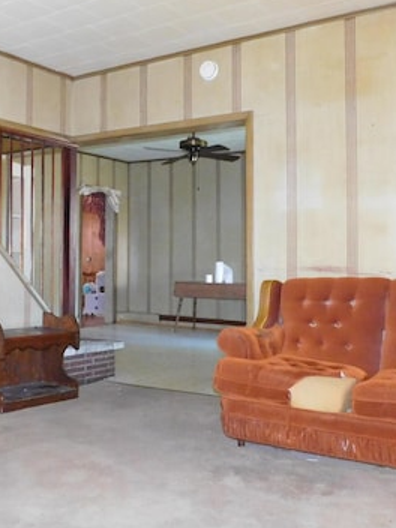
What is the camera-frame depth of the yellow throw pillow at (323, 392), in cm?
318.9
